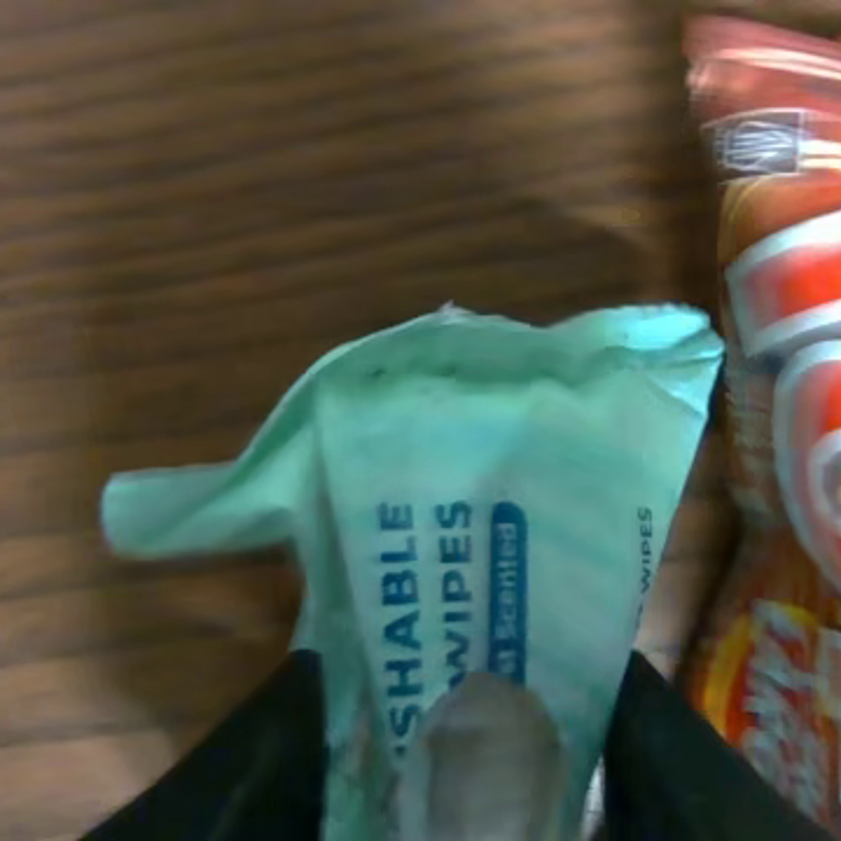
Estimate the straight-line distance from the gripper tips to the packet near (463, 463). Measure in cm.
3.3 cm.
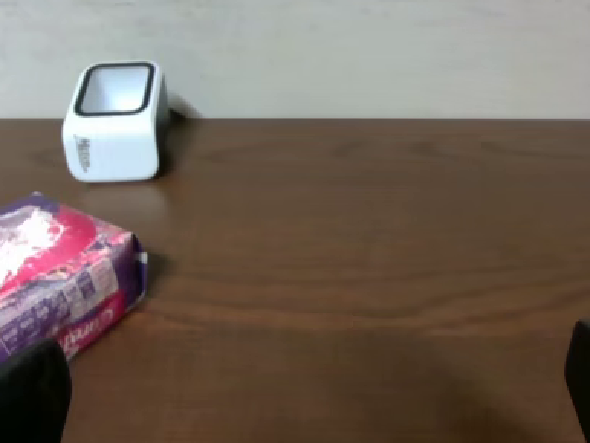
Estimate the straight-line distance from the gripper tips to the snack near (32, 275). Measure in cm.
24.5 cm.
